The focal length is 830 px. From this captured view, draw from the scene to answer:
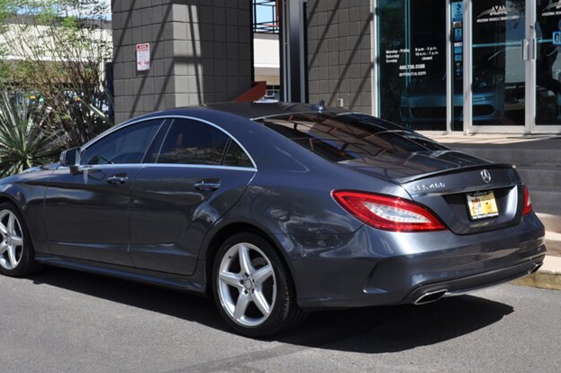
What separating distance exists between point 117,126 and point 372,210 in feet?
9.09

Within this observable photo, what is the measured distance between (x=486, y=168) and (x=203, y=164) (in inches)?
78.2

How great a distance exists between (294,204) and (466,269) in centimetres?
115

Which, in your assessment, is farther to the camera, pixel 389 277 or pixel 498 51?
pixel 498 51

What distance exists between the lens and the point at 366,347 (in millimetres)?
5443

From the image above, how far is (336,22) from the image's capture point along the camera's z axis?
50.5 ft

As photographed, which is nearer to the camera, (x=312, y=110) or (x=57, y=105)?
(x=312, y=110)

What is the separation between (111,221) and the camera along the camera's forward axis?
6525mm

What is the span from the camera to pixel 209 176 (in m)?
5.88

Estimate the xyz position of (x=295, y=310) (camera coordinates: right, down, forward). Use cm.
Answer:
(10, 81, 539)

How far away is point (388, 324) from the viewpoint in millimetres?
5953

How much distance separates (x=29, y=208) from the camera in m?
7.35

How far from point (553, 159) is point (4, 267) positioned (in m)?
6.14

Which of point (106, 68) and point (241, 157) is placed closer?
point (241, 157)

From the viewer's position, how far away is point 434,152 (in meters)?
5.91

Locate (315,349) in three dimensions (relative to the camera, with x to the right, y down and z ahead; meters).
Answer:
(0.23, 1.06, 5.41)

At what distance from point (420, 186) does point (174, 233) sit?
189 cm

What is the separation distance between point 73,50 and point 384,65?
5.68 meters

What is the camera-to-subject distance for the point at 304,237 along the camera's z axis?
5.21 metres

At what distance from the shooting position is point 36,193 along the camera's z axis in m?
7.29

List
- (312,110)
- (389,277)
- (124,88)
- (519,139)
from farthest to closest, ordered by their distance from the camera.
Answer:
1. (124,88)
2. (519,139)
3. (312,110)
4. (389,277)

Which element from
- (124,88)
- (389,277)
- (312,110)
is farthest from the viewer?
(124,88)

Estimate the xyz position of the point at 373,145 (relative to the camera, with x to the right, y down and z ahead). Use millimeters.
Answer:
(653, -288, 5844)
